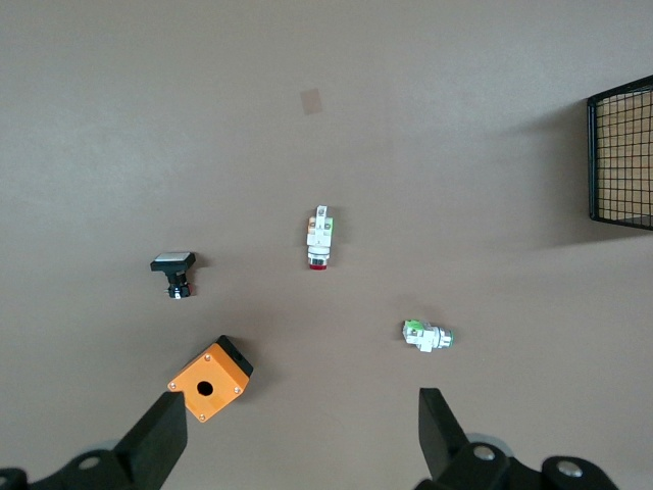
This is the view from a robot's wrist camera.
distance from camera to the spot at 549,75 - 484 millimetres
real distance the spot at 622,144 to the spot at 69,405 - 857 millimetres
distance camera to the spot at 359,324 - 557 millimetres
